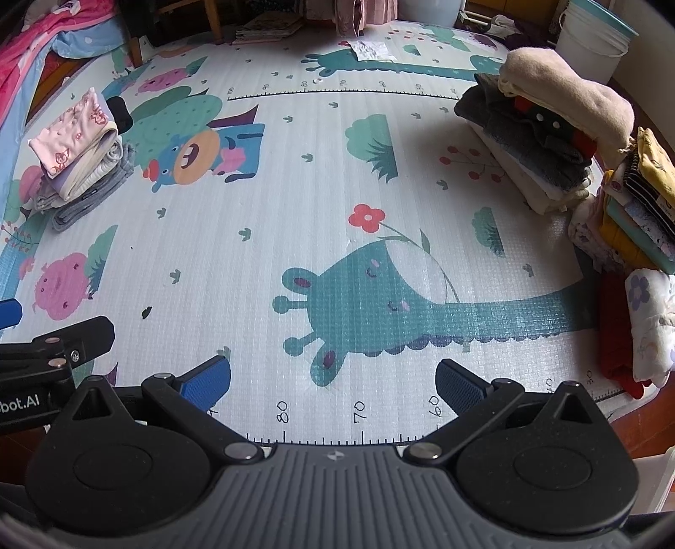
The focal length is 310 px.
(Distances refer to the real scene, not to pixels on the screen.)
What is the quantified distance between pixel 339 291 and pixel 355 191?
0.189 meters

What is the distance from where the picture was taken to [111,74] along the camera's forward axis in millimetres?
746

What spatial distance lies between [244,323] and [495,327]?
36.5 cm

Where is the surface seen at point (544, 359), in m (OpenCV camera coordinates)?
(0.330, 0.113, 0.395)

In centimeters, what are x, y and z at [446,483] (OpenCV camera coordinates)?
(2.1, 3.7, 4.7)

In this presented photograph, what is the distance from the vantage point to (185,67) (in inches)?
30.96

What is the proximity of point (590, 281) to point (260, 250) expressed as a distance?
0.605 meters

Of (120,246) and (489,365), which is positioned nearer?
(489,365)

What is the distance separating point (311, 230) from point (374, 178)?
157 millimetres

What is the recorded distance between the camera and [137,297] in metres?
0.447

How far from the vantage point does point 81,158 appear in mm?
400

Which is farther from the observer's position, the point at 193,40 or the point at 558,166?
the point at 193,40

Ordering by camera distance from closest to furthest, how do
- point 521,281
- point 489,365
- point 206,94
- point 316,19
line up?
point 489,365 → point 521,281 → point 206,94 → point 316,19

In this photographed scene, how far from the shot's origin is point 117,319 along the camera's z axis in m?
0.432

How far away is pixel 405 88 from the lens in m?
0.671

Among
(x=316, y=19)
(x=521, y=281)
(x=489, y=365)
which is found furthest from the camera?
(x=316, y=19)

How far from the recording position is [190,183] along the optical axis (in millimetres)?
542

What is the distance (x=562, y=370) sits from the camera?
1.263 ft

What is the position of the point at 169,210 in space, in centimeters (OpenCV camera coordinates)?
(-30.1, -14.2, 51.7)

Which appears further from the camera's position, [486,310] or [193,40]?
[193,40]

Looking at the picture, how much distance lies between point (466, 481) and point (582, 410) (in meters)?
0.049

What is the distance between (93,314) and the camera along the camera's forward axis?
0.435 metres

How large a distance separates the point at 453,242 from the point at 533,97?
12.06 inches
